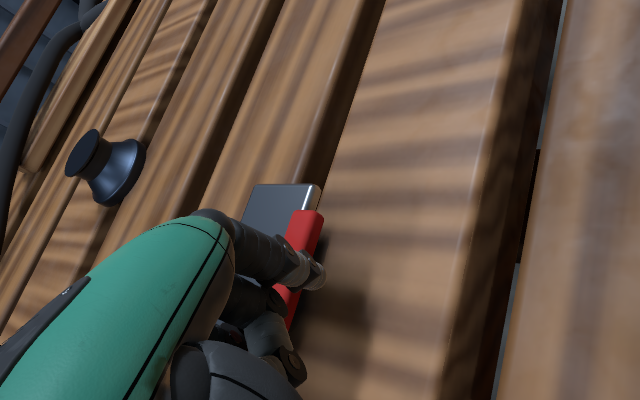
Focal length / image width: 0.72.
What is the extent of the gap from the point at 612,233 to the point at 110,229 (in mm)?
557

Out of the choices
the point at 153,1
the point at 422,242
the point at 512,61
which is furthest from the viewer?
the point at 153,1

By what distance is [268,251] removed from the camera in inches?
6.48

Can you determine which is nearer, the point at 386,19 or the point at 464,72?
the point at 464,72

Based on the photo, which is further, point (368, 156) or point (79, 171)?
point (79, 171)

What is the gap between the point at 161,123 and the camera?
25.57 inches

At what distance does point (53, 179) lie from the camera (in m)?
0.831

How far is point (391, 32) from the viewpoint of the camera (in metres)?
0.425

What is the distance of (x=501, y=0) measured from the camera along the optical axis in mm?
359

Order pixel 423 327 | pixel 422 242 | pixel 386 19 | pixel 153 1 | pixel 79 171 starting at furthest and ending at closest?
pixel 153 1 > pixel 79 171 > pixel 386 19 > pixel 422 242 > pixel 423 327

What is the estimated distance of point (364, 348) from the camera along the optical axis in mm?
300

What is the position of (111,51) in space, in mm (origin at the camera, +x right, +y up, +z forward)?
(-455, 324, 1014)

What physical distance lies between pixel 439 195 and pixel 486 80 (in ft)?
0.306

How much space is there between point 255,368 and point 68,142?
0.909 meters

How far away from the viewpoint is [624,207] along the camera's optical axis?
0.796 ft

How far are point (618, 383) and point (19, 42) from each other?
4.094ft

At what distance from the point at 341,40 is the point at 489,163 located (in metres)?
0.228

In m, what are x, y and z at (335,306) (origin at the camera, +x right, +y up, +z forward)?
(0.011, -0.075, 0.329)

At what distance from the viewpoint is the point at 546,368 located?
0.763 feet

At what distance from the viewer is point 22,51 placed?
1.054 meters

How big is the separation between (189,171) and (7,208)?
500 millimetres

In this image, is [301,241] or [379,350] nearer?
[301,241]

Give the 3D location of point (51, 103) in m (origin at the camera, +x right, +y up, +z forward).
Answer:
(-0.540, 0.194, 0.935)
